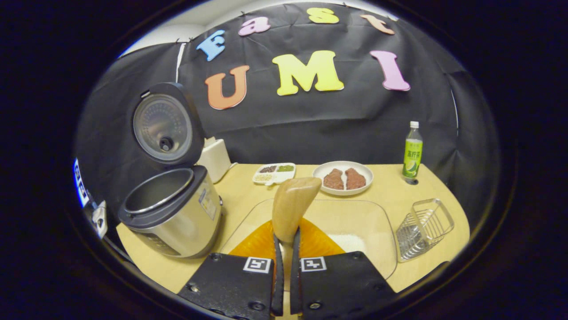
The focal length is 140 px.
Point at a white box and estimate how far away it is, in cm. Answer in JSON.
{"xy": [215, 155], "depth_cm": 57.4}
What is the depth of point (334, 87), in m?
0.59
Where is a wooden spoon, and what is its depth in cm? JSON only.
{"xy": [293, 206], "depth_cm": 9.2}
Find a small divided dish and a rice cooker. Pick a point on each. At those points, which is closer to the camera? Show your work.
Small divided dish: pixel (274, 174), depth ≈ 56.4 cm
Rice cooker: pixel (173, 213), depth ≈ 14.4 cm
Compare the depths: 14.4 < 56.4
Closer: rice cooker
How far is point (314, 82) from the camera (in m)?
0.61
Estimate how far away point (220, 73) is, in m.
0.65
